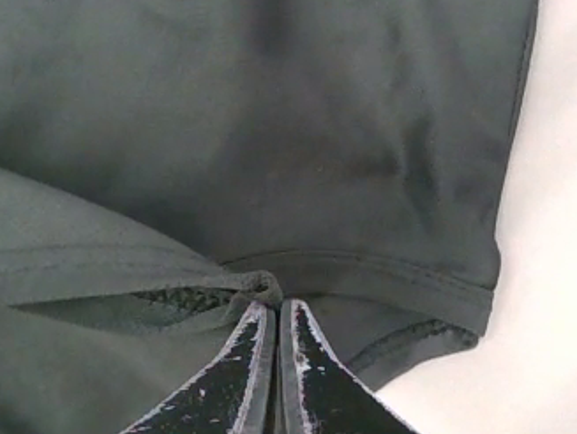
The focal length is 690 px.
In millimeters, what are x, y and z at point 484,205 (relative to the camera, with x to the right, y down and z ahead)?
(62, -4, 217)

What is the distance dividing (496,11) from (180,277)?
12.7 centimetres

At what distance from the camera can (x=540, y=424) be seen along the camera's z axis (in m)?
0.229

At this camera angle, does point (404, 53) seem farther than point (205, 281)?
Yes

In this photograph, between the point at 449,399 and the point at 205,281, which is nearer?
the point at 205,281

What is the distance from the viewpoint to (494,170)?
21.8cm

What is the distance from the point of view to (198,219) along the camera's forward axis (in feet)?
0.694

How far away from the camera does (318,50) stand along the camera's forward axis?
0.693 feet

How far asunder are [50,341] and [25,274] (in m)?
0.031

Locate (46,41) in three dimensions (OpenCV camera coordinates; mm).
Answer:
(-71, -51, 203)

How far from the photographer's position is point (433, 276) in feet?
0.711

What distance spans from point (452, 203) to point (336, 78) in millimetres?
53

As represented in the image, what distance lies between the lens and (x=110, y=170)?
20.8 centimetres

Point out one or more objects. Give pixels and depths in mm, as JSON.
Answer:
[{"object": "cloth", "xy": [85, 62], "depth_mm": 205}]

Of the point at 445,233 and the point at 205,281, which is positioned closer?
the point at 205,281

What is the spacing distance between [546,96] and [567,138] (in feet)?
0.051

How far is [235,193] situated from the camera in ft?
0.695

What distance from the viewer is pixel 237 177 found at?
0.694 ft
